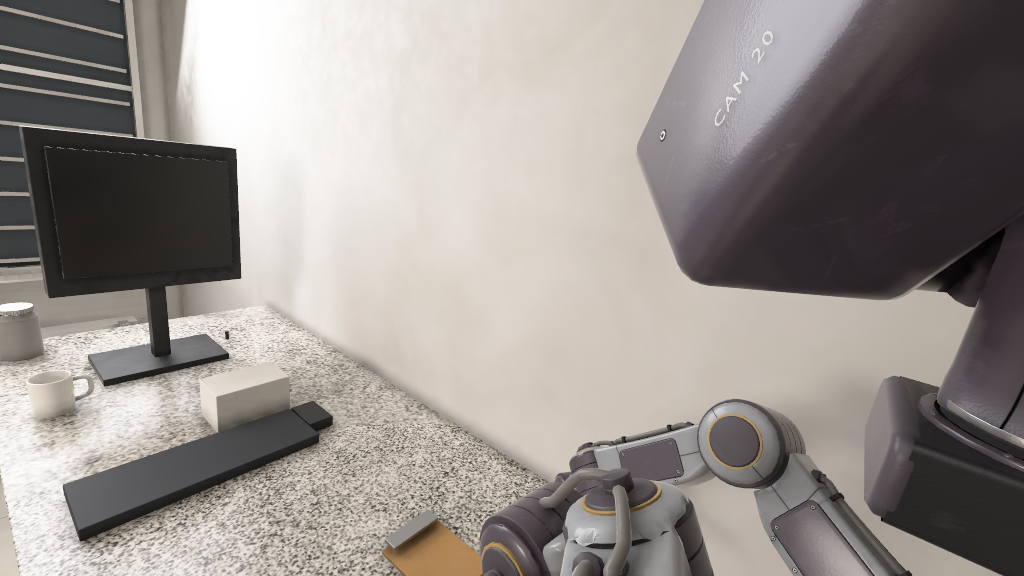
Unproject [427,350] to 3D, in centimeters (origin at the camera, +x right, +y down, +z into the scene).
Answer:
(-24.1, 17.8, 125.1)

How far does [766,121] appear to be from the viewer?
9.5 cm

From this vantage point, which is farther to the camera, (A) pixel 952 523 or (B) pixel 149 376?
(B) pixel 149 376

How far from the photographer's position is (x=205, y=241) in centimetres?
131.9

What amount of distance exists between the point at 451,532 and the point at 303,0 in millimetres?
1607

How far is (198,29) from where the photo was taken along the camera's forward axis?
1.969 m

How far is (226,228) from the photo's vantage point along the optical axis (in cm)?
135.4

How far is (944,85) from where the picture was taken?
0.079m

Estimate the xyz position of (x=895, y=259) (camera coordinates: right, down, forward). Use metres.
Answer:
(0.103, -0.008, 0.118)

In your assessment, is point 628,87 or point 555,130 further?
point 555,130

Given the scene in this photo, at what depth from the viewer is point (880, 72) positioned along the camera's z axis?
7.7 centimetres

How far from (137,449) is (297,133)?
3.516 ft

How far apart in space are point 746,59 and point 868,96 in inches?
1.21

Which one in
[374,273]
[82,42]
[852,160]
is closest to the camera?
[852,160]

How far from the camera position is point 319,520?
2.773 ft

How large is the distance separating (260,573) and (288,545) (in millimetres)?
61

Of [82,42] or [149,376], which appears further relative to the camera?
[82,42]

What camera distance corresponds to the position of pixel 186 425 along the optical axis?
41.98 inches

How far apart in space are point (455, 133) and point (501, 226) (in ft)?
0.874

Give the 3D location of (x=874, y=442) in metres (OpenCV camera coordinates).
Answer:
(0.108, 0.046, 0.131)

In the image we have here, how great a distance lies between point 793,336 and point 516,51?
763 millimetres

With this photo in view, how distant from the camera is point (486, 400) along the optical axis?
3.701 ft

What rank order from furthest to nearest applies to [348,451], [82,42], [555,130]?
[82,42] → [348,451] → [555,130]
